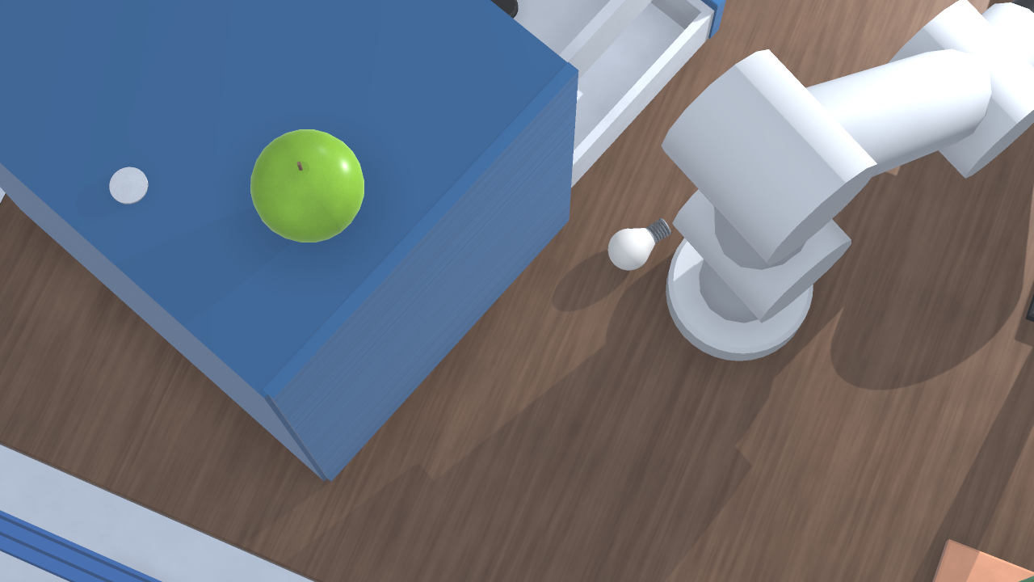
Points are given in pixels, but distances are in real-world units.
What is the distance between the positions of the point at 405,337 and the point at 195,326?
21.1 centimetres

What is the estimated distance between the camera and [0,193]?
2.453m

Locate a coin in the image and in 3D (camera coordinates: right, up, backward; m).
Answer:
(128, 185), at (-0.259, 0.070, -1.162)

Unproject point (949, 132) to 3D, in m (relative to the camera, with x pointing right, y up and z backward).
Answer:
(0.308, 0.112, -1.238)

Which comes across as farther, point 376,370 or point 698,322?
point 698,322

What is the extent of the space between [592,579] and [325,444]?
0.840ft

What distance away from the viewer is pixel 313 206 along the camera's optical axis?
109.5 centimetres

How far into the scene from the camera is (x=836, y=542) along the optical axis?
142.9cm

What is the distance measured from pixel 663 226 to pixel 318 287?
42.2 cm

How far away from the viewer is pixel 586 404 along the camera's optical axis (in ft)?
4.795

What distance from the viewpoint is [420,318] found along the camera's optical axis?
1306mm

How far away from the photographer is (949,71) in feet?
4.086

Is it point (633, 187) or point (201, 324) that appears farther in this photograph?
point (633, 187)

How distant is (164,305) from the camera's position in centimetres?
114.2

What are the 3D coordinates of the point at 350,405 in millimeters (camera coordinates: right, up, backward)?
(-125, -86, -1315)

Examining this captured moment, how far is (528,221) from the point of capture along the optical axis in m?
1.379

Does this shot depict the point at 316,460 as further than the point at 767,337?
No

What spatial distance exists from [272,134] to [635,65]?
0.456 metres
